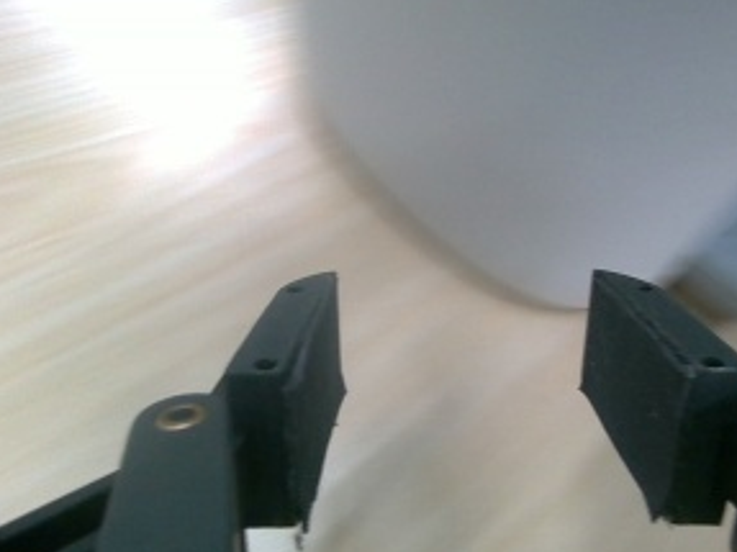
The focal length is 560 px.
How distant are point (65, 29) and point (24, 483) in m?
0.198

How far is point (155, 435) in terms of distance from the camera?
0.067 meters

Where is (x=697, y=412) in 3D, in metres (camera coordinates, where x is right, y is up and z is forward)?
(0.042, -0.017, 0.067)

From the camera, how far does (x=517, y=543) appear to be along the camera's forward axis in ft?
0.433

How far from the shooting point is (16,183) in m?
0.194

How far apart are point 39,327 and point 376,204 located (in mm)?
108

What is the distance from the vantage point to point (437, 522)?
13.4 cm

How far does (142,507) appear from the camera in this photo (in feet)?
0.184

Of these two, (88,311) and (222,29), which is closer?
(88,311)

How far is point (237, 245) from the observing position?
0.603ft

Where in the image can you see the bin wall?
(586,114)

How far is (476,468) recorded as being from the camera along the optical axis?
0.468 feet

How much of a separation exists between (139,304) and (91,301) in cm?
1.4

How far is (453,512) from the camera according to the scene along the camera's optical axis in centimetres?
13.6

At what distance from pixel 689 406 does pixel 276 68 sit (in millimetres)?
221

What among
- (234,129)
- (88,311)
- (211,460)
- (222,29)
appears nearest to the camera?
(211,460)

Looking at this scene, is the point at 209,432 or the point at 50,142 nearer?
the point at 209,432

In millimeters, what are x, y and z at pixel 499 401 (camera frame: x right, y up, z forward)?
(37, -35, 154)
